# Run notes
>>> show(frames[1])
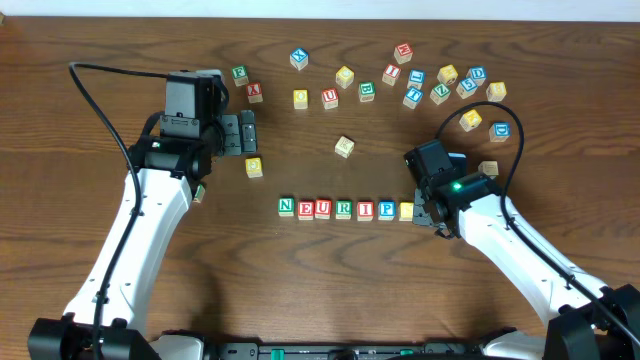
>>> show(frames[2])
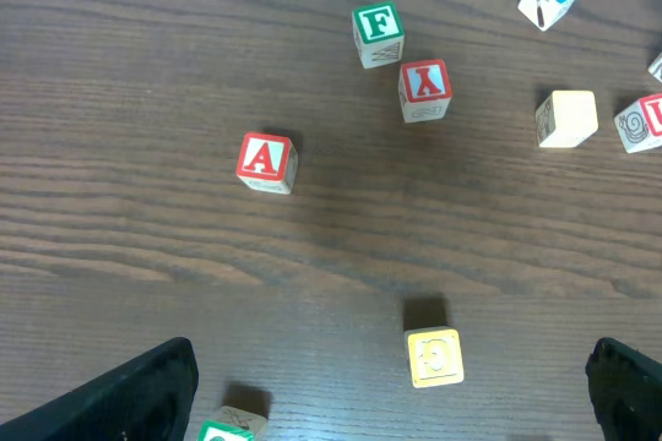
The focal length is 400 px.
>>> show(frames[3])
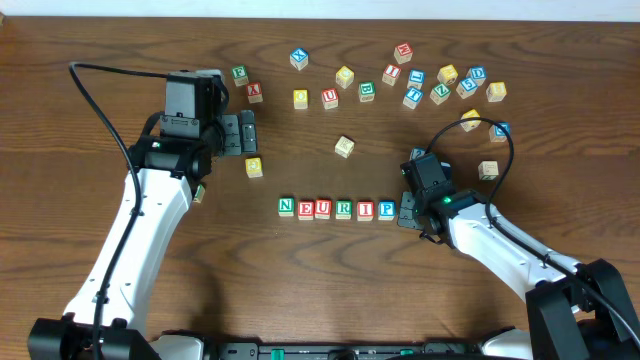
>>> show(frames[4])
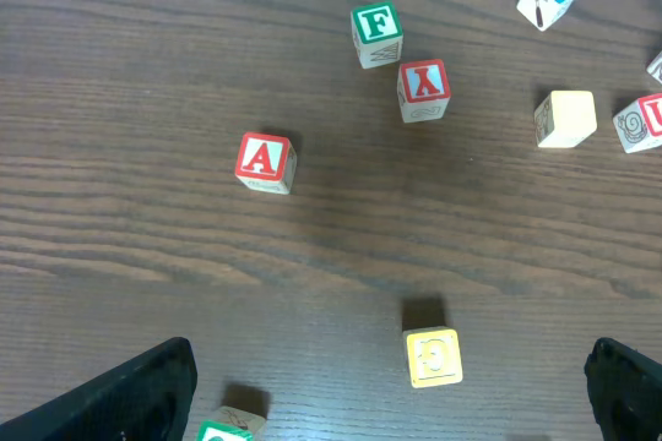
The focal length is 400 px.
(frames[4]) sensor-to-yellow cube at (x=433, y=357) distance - 23 cm
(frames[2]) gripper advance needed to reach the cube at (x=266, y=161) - 17 cm
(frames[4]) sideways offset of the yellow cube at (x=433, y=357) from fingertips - right by 3 cm
